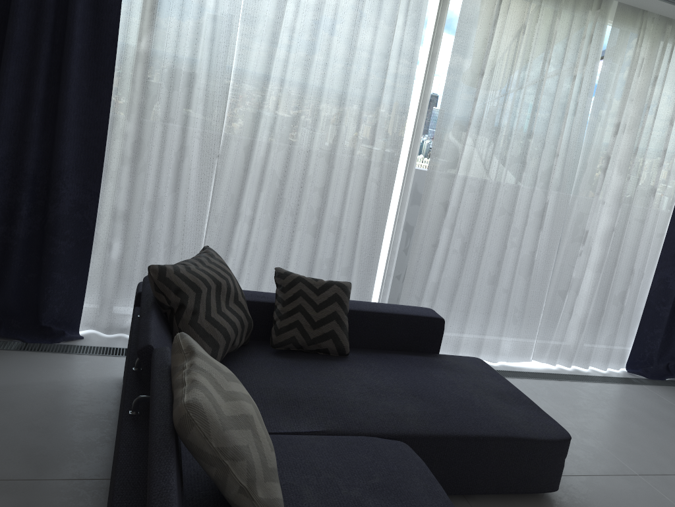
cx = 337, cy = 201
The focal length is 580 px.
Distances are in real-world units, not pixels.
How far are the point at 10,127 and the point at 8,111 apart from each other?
3.3 inches

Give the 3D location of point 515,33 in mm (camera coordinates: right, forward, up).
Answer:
(1123, 3668, 1058)

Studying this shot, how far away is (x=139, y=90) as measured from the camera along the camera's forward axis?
314 cm

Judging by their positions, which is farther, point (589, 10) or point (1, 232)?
point (589, 10)

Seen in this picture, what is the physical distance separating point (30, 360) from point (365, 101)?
2289 mm

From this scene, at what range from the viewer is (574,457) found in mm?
2966

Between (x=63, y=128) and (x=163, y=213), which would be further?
(x=163, y=213)

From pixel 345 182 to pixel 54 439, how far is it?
2.03 m

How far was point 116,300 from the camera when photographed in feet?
10.8

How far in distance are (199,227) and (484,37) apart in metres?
2.08

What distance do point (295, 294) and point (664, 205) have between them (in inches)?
120

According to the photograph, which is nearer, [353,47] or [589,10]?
[353,47]

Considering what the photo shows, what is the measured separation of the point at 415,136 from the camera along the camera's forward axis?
3.75 meters

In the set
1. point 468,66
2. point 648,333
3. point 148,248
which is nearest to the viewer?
point 148,248

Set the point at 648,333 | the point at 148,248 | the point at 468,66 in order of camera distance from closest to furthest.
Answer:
1. the point at 148,248
2. the point at 468,66
3. the point at 648,333

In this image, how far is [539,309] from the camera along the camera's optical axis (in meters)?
4.12

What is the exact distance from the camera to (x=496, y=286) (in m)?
3.93

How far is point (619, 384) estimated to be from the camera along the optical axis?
4164 mm

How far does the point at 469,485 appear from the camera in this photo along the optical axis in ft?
7.85

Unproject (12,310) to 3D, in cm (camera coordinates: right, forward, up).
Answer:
(-174, 313, -59)

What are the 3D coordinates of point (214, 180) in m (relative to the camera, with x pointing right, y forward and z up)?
(-0.71, 3.35, 0.12)

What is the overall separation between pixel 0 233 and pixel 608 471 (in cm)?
332

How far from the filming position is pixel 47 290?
312 cm
